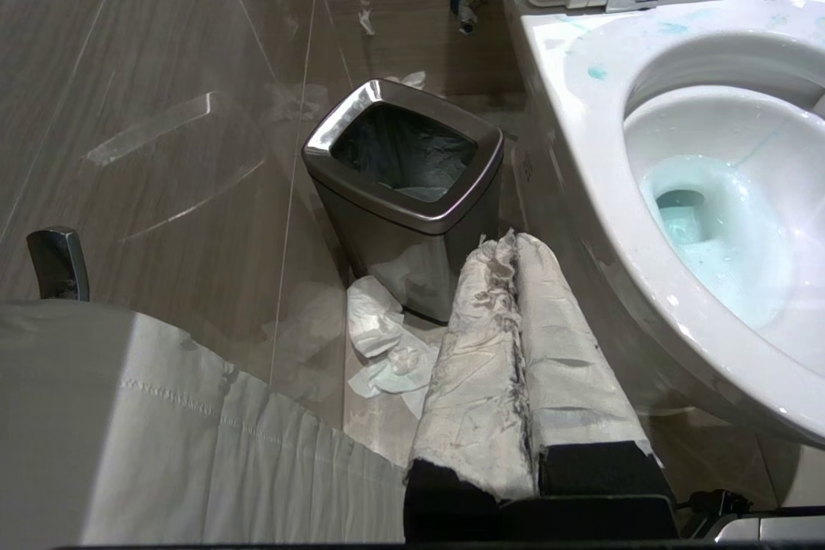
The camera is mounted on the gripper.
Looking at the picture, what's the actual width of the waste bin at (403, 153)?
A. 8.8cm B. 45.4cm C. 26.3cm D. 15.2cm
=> C. 26.3cm
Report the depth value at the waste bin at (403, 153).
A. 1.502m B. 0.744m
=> B. 0.744m
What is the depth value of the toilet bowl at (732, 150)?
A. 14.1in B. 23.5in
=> B. 23.5in
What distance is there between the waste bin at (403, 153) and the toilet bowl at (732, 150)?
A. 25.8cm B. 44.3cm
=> B. 44.3cm
